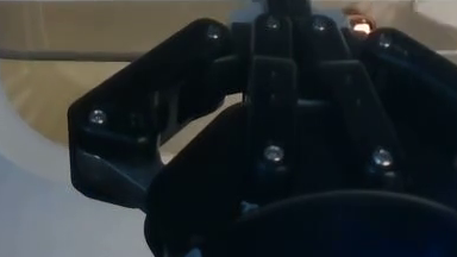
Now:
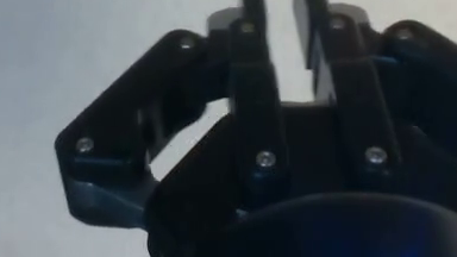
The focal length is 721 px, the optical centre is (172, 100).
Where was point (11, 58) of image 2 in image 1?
out of view
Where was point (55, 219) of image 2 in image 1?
out of view
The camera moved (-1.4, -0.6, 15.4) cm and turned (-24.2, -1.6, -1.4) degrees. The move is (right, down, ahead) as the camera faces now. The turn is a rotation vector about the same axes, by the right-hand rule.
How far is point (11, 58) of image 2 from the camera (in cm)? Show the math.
In image 1: out of view, so can't triangulate
Estimated depth ≈ 50.8 cm
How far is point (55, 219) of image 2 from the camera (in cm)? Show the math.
In image 1: out of view, so can't triangulate
Estimated depth ≈ 60.8 cm
